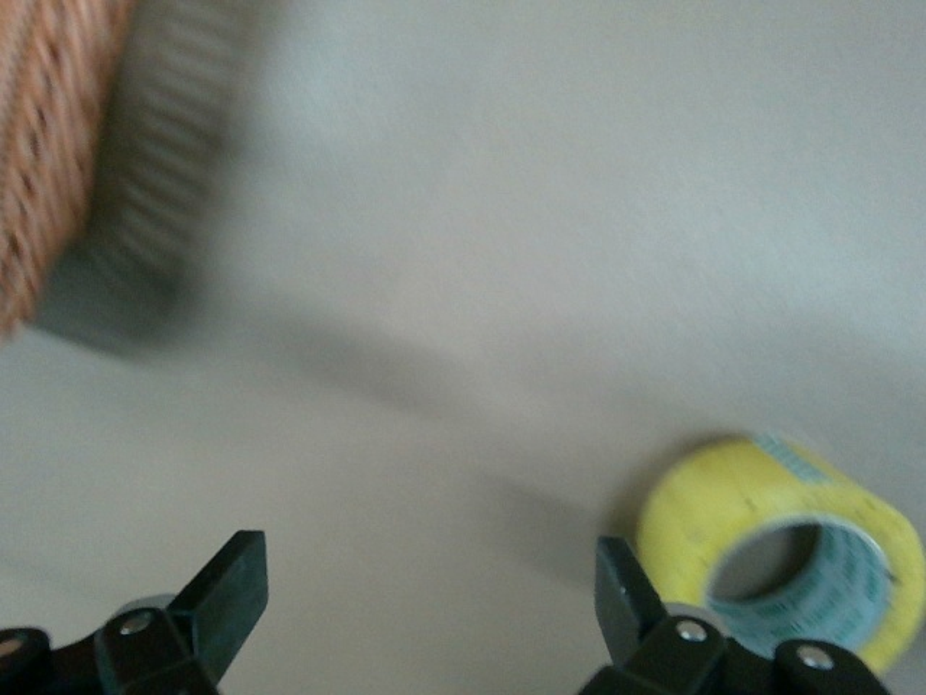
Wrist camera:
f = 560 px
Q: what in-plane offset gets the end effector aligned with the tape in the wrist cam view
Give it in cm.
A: Right by 18.2 centimetres / down by 5.2 centimetres
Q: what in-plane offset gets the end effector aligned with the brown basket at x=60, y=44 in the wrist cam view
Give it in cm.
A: Left by 12.3 centimetres / up by 16.1 centimetres
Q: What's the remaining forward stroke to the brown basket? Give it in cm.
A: 3.2 centimetres
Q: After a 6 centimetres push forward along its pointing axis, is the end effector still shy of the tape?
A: Yep
